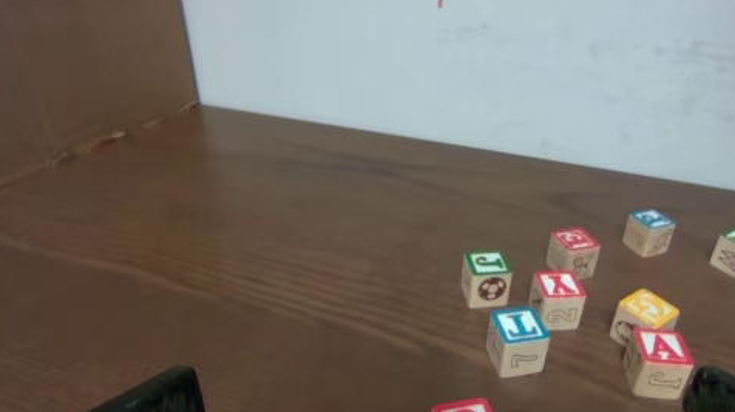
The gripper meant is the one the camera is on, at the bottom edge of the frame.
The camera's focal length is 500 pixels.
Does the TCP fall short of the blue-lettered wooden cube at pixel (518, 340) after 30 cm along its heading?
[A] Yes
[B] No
B
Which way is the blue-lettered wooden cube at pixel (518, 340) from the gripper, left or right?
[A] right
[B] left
A
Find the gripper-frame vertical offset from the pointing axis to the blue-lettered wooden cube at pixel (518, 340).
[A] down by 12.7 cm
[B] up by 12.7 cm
A
